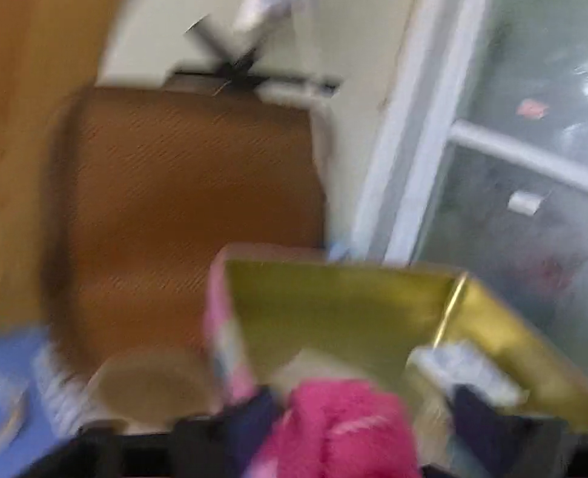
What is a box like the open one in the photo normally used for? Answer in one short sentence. It is used for holding or storing things.
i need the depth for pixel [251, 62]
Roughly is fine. 0.48 m.
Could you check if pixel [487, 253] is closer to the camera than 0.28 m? Nope.
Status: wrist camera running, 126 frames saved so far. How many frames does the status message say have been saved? 126 frames
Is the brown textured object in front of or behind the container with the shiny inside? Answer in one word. Behind
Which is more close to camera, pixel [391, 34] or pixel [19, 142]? Pixel [19, 142].
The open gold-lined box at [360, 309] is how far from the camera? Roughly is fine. 0.48 m.
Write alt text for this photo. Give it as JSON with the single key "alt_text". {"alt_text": "Blurry, tilted view of an open container with a shiny gold inside, a bright pink fuzzy item in front and a brown textured object behind."}
